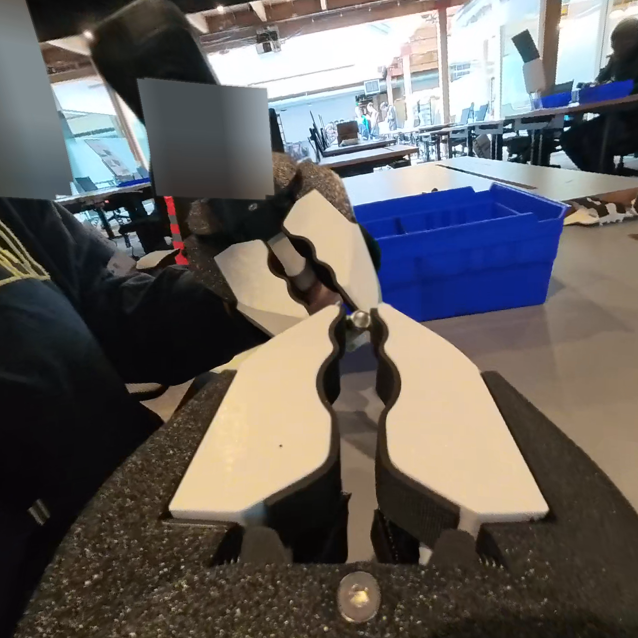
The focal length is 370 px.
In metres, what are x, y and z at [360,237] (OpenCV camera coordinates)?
(0.021, -0.037, 0.177)

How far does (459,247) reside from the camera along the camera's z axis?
35.2 cm

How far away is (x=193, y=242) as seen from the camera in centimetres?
22.3

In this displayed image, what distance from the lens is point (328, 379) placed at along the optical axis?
9.6 cm

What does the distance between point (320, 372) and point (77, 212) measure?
441.0 cm

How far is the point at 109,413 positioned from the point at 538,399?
0.31m

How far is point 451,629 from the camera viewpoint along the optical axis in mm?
41

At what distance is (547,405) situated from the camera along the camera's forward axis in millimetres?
250

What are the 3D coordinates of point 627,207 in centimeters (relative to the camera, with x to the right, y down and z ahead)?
(49.9, -17.8, 56.0)

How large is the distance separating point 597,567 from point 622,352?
316 millimetres

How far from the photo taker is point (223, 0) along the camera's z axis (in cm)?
447.1

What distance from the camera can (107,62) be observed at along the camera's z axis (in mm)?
172

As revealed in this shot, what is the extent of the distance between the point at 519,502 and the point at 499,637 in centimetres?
2.3

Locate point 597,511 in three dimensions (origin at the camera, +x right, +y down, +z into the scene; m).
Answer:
(0.047, 0.032, 0.055)

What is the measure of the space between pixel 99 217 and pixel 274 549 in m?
4.52

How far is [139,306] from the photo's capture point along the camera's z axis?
36.2 centimetres

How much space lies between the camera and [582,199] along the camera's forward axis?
624 millimetres

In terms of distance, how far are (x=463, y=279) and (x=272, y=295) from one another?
262mm
